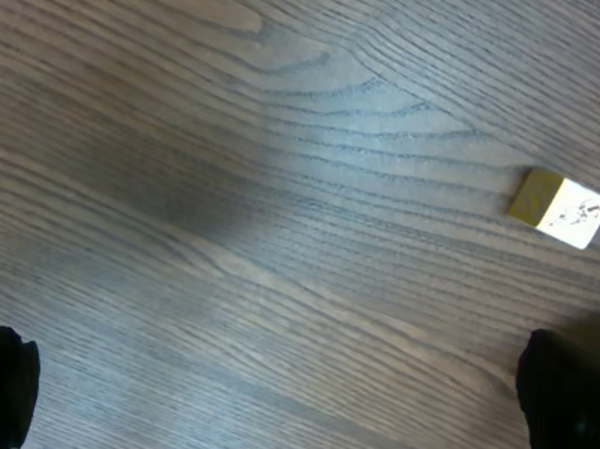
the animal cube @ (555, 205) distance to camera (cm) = 25.1
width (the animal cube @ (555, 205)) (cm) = 2.9
